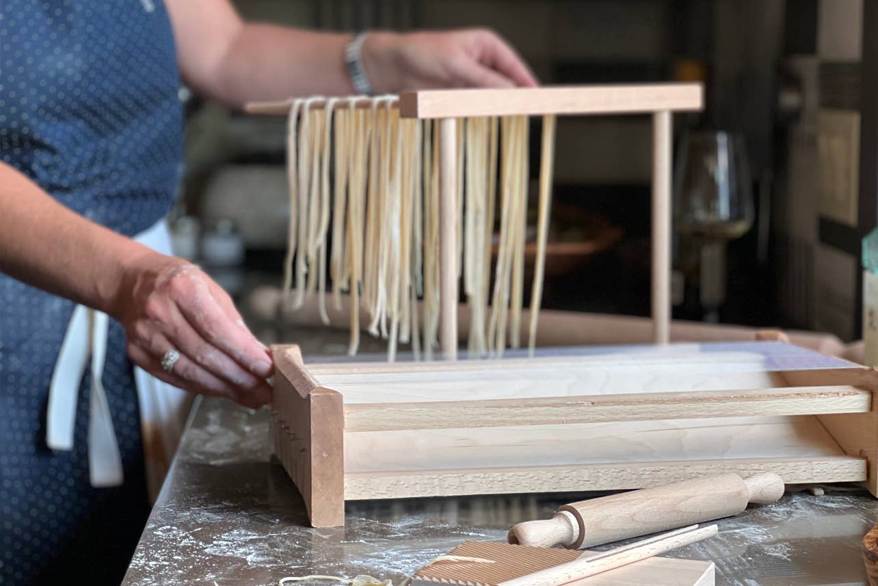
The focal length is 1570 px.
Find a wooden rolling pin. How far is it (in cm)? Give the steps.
Location: (648, 509)
Opposite edges: (509, 539), (782, 483)
Apparent size = sqrt((782 - 509)^2 + (539 - 483)^2) = 279 px
Actual size: about 20.1 cm
Distance = focal length * actual size / apparent size = 1570 * 20.1 / 279 = 113.1 cm
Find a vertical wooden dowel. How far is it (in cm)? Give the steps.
Location: (448, 237)
Opposite edges: (448, 118), (448, 359)
Apparent size = 359 - 118 = 241 px
Actual size: about 20.3 cm
Distance = focal length * actual size / apparent size = 1570 * 20.3 / 241 = 132.2 cm
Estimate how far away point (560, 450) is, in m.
1.211
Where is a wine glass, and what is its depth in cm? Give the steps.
Location: (710, 209)
Opposite edges: (705, 320), (714, 132)
Apparent size = sqrt((714 - 705)^2 + (320 - 132)^2) = 188 px
Actual size: about 22.9 cm
Distance = focal length * actual size / apparent size = 1570 * 22.9 / 188 = 191.2 cm
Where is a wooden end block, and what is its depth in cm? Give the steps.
Location: (310, 437)
Opposite edges: (287, 347), (331, 526)
Apparent size = sqrt((331 - 287)^2 + (526 - 347)^2) = 184 px
Actual size: about 13.6 cm
Distance = focal length * actual size / apparent size = 1570 * 13.6 / 184 = 116.0 cm
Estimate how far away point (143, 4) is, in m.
1.640
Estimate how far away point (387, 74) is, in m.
1.741
